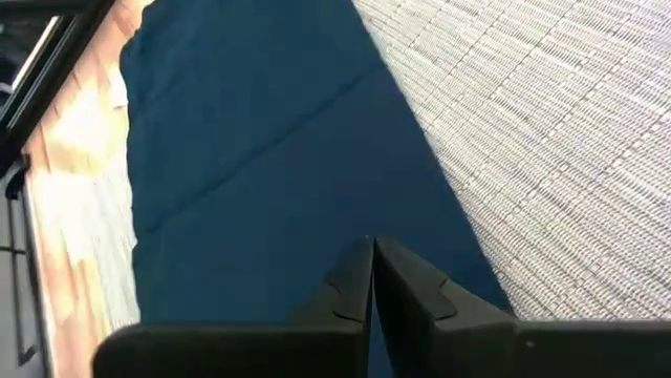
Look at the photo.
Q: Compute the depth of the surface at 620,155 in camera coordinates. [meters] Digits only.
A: 0.125
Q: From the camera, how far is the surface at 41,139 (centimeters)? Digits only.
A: 43.1
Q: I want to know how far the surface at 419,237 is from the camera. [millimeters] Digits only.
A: 153
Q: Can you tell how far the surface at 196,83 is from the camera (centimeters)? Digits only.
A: 27.2
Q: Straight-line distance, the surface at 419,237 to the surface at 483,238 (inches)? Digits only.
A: 1.0
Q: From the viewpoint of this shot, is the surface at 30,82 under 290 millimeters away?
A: No.
